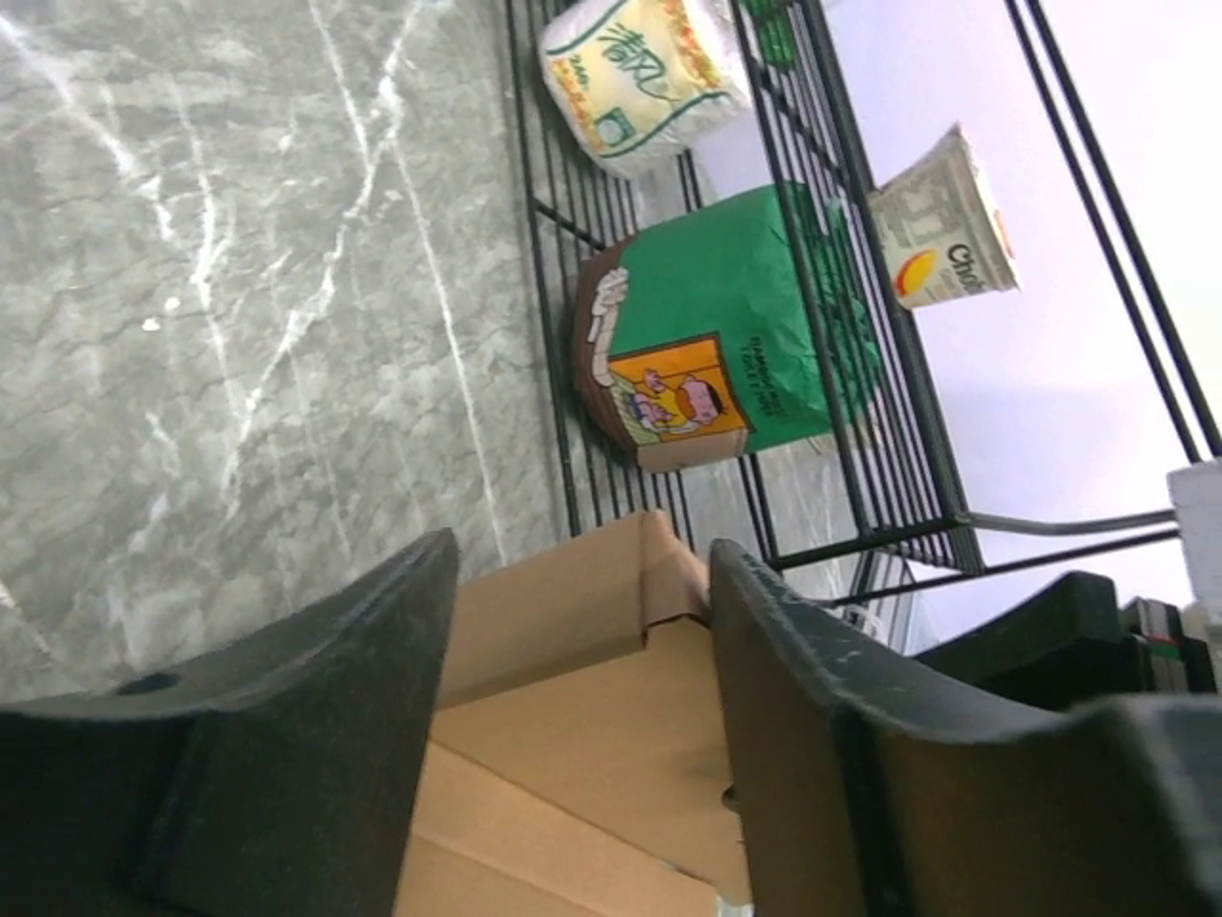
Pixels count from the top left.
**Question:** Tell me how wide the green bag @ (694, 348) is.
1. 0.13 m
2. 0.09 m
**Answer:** 1

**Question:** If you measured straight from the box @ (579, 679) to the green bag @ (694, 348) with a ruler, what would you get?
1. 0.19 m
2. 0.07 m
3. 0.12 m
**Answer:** 1

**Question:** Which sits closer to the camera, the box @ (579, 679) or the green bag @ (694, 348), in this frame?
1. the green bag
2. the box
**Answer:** 2

